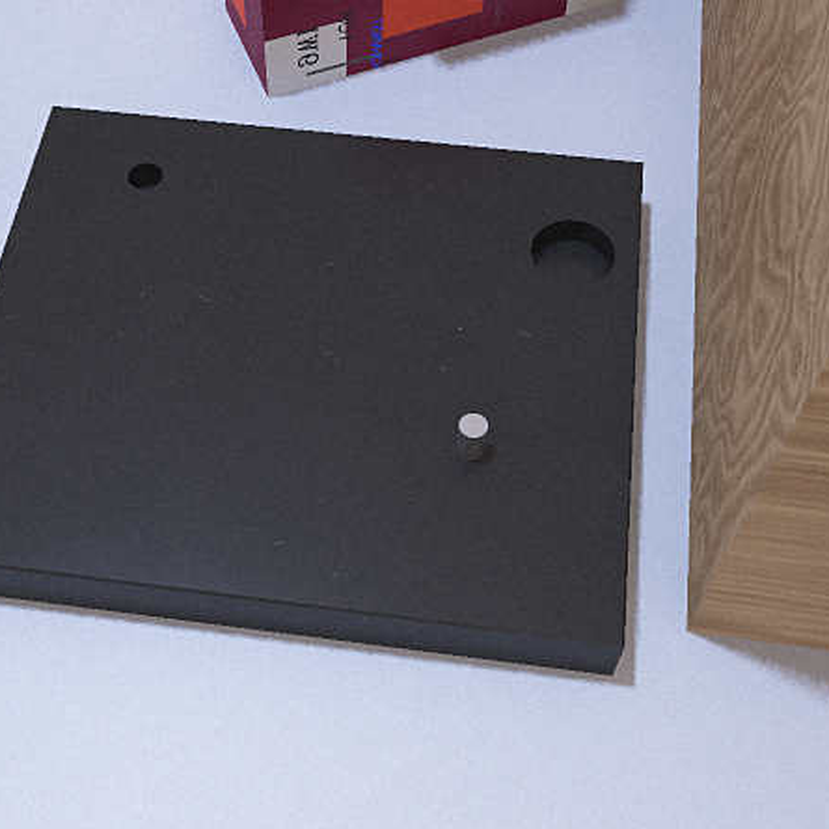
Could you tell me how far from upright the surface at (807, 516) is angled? 0°.
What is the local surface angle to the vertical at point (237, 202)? 90°.
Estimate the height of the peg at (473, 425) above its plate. 0.8 centimetres.
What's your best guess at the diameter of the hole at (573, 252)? 1.7 centimetres.
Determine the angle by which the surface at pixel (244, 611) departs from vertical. 0°.
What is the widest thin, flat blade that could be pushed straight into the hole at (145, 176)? 0.8 centimetres.
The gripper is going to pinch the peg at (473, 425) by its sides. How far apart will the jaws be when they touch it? 0.5 centimetres.
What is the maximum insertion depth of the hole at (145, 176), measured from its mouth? 0.7 centimetres.
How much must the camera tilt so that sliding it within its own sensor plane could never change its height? 32°.
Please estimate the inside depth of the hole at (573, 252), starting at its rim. 0.6 centimetres.
